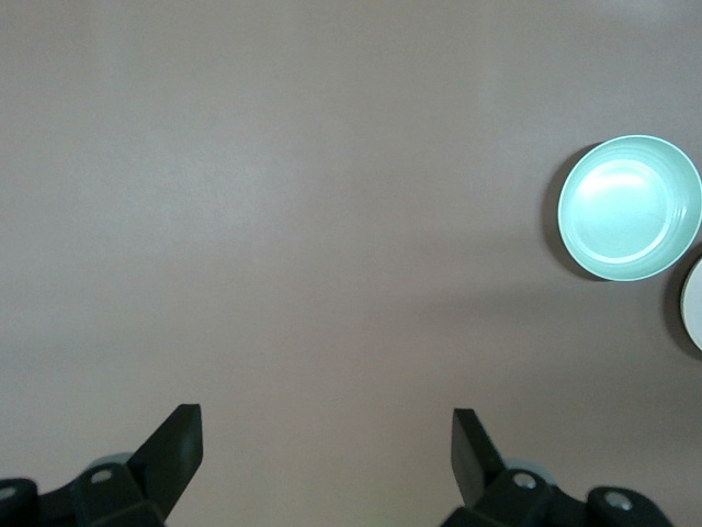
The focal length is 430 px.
> Quick one: the spot at pixel <183, 469> nearer the lens than the spot at pixel <354, 243>? True or false?
True
> The spot at pixel <83, 289> is how far from the camera?
Roughly 62.1 centimetres
> How far is the spot at pixel <350, 194> from where the picture was taken?
Roughly 60.1 centimetres
> Please compute the straight-line distance between the spot at pixel <83, 289> and the spot at pixel <354, 243>.
Roughly 40.4 centimetres
